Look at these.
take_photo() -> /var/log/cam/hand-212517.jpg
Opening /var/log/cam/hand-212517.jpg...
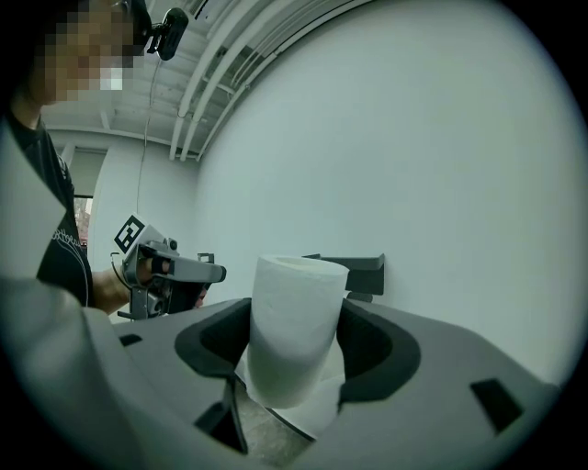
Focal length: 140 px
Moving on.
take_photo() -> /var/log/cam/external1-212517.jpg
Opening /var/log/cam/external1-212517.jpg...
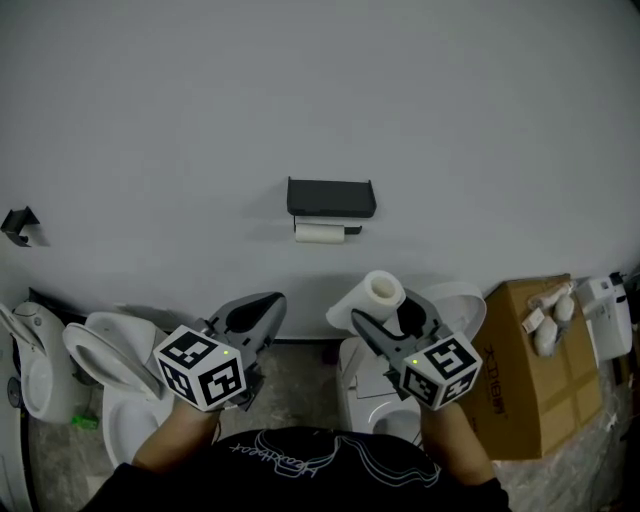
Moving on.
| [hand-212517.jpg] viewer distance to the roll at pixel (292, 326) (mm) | 62 |
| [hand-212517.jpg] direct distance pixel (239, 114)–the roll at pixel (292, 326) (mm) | 1549 |
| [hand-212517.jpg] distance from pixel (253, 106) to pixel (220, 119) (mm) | 685 |
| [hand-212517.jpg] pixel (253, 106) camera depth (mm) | 810 |
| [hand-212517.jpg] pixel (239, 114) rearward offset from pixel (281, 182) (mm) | 472 |
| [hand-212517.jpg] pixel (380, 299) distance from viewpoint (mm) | 271 |
